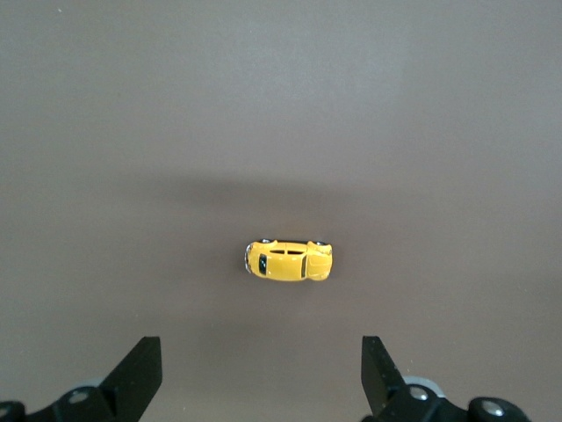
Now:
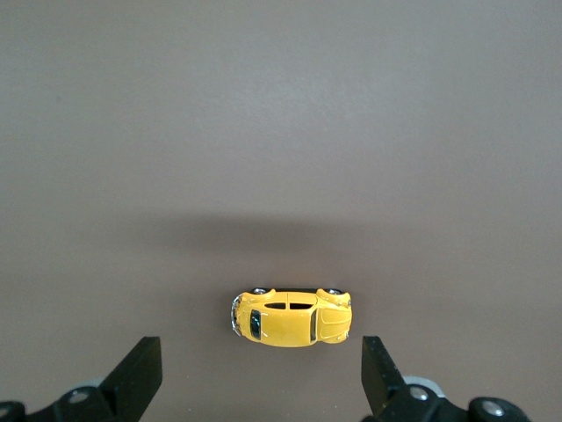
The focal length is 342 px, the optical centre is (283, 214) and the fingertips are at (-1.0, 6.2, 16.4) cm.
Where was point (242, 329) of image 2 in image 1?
[252, 268]
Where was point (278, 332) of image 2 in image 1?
[279, 271]
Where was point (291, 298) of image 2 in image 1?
[289, 247]
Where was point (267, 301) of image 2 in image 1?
[271, 249]
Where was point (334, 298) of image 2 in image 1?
[319, 248]
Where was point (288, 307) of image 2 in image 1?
[286, 253]
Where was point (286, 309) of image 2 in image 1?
[285, 254]
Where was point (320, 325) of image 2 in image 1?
[309, 267]
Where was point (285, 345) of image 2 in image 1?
[283, 279]
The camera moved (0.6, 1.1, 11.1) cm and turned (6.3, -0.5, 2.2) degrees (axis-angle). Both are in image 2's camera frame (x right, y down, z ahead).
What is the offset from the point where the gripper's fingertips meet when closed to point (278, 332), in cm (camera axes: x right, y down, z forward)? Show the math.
Same point in image 1: (279, 271)
Lens distortion: small, but there's too little parallax to triangulate reliably
Depth ≈ 29.0 cm
Right of the camera = (x - centre x) × depth / focal length = (278 - 283) × 29.0 / 342 = -0.4 cm
Down from the camera = (y - centre y) × depth / focal length = (332 - 214) × 29.0 / 342 = 10.0 cm
From the fingertips = (right, down, depth) - fingertips = (-0.4, 10.0, 29.0) - (-1.0, 6.2, 16.4) = (0.6, 3.8, 12.6) cm
If I closed now, would that point be between the fingertips? no
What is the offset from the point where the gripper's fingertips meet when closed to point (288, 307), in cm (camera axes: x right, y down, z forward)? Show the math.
Same point in image 1: (286, 253)
Lens distortion: small, but there's too little parallax to triangulate reliably
Depth ≈ 29.3 cm
Right of the camera = (x - centre x) × depth / focal length = (288 - 283) × 29.3 / 342 = 0.4 cm
Down from the camera = (y - centre y) × depth / focal length = (307 - 214) × 29.3 / 342 = 8.0 cm
From the fingertips = (right, down, depth) - fingertips = (0.4, 8.0, 29.3) - (-1.0, 6.2, 16.4) = (1.4, 1.8, 12.9) cm
If I closed now, would that point be between the fingertips? no
